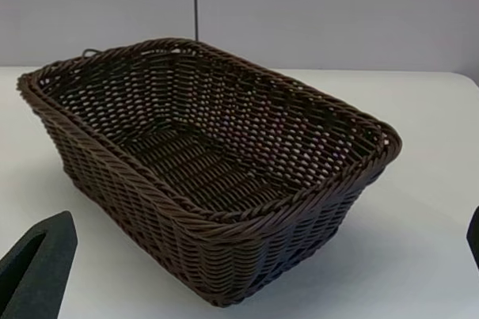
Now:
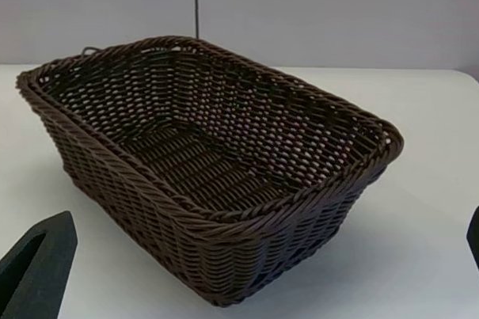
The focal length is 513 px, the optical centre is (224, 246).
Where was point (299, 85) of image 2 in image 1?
[298, 87]
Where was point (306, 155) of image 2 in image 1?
[305, 156]
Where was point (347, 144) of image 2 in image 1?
[345, 145]
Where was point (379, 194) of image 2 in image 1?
[378, 195]
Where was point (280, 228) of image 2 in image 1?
[280, 228]
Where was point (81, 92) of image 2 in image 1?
[81, 94]
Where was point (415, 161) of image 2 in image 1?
[413, 162]
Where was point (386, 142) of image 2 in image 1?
[385, 144]
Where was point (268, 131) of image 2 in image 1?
[267, 133]
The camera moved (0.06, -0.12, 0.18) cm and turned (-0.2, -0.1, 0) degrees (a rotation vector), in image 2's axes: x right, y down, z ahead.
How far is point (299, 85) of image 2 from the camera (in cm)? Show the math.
Match in image 1: (298, 87)
Lens distortion: small
Without the rotation = (298, 87) rotated by (0.2, 0.1, 0) degrees = (299, 85)
Disparity in x = 299 - 299 = 0 px, too small to triangulate
Estimated depth ≈ 46.8 cm
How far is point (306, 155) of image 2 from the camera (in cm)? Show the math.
Match in image 1: (305, 156)
Lens distortion: small
Without the rotation = (305, 156) rotated by (0.2, 0.1, 0) degrees = (306, 154)
Disparity in y = 154 - 155 = -1 px, too small to triangulate
Estimated depth ≈ 47.8 cm
